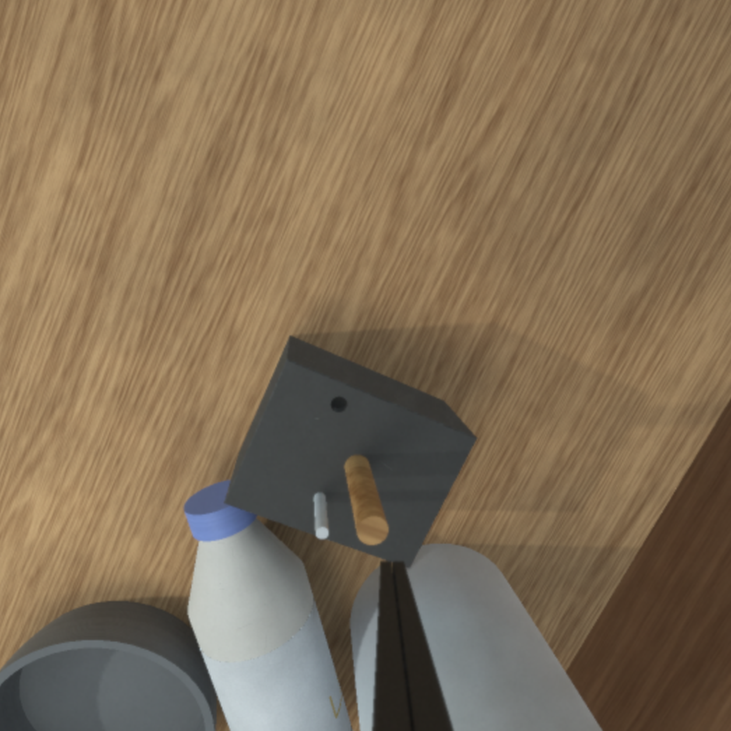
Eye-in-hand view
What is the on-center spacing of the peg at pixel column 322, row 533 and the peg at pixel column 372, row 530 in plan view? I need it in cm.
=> 2.0
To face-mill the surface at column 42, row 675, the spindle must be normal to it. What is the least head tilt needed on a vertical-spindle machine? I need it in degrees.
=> 0
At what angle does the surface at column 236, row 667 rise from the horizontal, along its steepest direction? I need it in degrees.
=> 15
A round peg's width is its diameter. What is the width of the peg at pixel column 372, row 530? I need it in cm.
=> 1.0
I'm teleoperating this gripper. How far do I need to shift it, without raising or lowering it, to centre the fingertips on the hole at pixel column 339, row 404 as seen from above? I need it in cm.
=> 2.8
